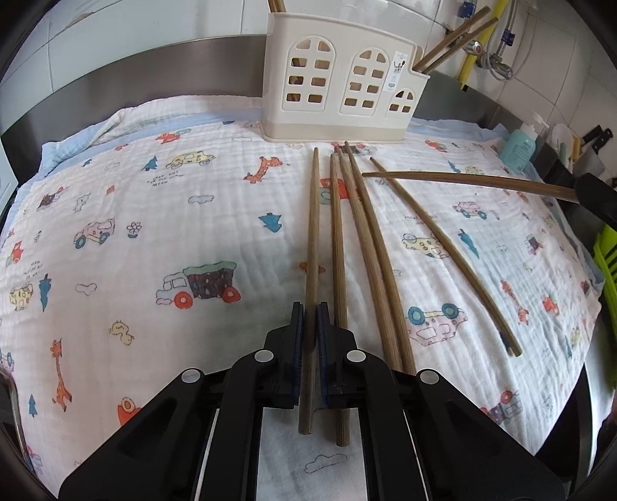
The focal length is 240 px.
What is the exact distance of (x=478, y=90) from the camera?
375 mm

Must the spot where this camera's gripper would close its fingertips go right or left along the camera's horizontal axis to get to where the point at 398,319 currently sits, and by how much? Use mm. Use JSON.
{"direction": "right", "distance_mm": 53}

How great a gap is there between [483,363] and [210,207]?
0.23m

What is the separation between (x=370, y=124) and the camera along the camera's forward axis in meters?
0.24

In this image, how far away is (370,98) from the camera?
21.4cm

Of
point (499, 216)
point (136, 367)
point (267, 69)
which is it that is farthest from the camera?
point (499, 216)

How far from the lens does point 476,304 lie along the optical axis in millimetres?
148

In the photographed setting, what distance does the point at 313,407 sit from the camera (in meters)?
0.10

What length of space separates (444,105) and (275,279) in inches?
19.88

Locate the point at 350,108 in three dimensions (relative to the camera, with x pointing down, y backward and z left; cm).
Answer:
(-15.1, -22.0, -4.2)

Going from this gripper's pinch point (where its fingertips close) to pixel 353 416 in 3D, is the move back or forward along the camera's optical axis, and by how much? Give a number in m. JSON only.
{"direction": "back", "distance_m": 0.032}

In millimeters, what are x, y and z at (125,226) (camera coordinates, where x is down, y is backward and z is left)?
(-18, -142, 144)

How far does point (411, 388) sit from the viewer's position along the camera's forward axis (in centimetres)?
6.5

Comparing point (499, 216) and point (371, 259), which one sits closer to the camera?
point (371, 259)

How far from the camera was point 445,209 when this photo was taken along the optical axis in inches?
8.28

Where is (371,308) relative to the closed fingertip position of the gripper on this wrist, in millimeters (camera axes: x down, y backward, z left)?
(1, -7, -36)

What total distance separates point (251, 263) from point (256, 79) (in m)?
0.28

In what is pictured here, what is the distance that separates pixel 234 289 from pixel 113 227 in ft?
0.39

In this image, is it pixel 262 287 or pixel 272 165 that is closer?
pixel 262 287

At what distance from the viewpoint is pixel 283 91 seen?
0.19 meters

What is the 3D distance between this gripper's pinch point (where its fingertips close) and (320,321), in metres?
0.03

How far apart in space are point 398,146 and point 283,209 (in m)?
0.20

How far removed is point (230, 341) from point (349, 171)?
177 millimetres

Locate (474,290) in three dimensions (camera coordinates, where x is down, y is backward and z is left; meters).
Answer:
(0.033, -0.156, -0.131)

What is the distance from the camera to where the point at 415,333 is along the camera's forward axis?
130mm

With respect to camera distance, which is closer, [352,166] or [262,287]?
[262,287]

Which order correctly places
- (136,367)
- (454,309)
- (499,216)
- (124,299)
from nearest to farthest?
(136,367) → (124,299) → (454,309) → (499,216)
